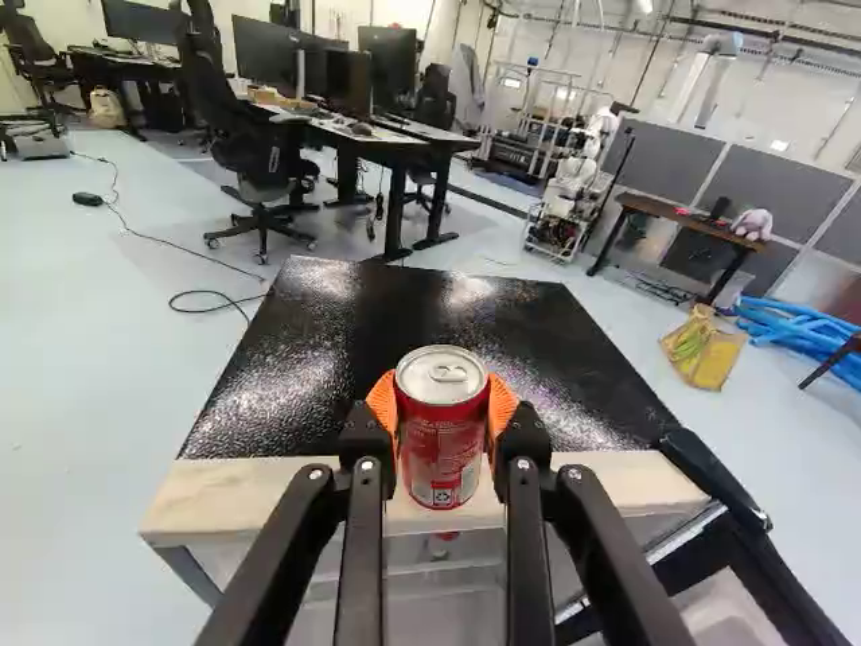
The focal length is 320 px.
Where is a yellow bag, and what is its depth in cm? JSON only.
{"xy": [701, 350], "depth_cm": 178.3}
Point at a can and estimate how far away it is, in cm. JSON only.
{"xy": [440, 380], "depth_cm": 18.0}
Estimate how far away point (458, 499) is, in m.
0.21
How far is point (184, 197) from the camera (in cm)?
247.0
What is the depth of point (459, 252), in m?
2.71
